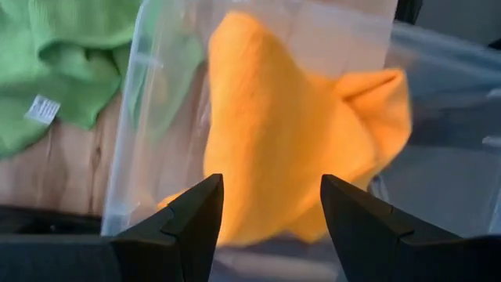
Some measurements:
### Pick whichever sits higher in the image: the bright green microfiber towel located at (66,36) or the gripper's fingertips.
the bright green microfiber towel located at (66,36)

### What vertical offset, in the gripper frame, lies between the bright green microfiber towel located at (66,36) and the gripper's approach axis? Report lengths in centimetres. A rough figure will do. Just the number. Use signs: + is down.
-7

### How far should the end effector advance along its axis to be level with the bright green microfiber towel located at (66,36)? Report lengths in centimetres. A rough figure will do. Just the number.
13

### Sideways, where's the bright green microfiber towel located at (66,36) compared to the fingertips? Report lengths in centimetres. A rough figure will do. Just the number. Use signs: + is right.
-16

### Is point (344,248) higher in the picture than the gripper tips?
no

